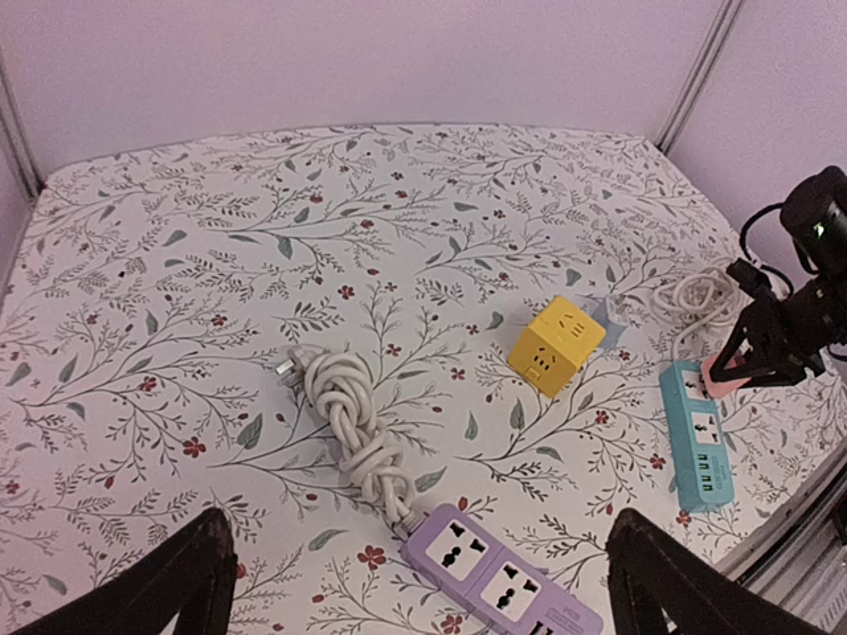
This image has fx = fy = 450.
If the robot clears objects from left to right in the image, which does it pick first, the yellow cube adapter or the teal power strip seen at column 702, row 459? the yellow cube adapter
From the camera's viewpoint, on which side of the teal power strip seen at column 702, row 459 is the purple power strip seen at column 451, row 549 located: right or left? left
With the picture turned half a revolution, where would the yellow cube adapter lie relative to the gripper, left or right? left
